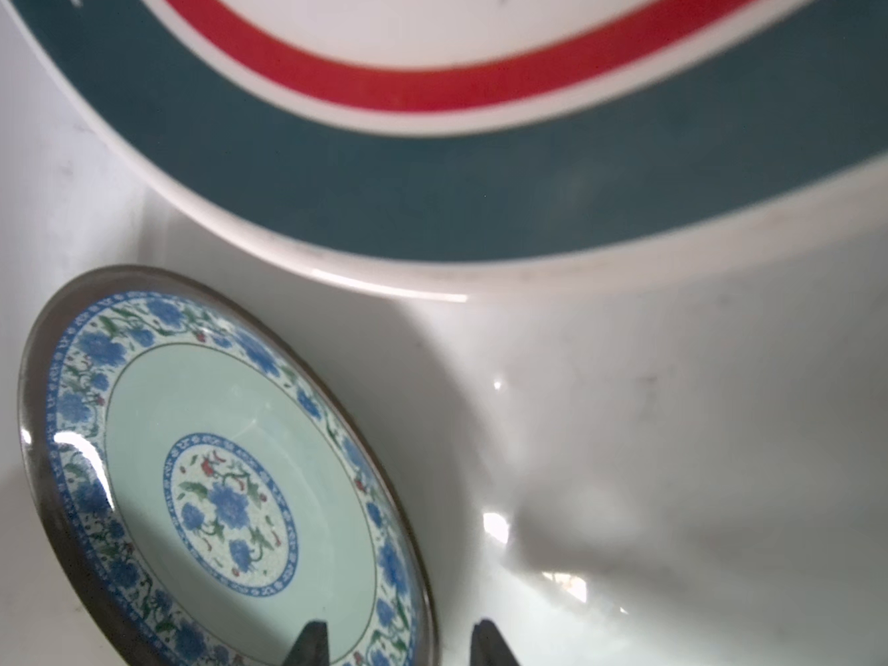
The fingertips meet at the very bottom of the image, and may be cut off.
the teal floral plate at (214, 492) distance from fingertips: 7.7 cm
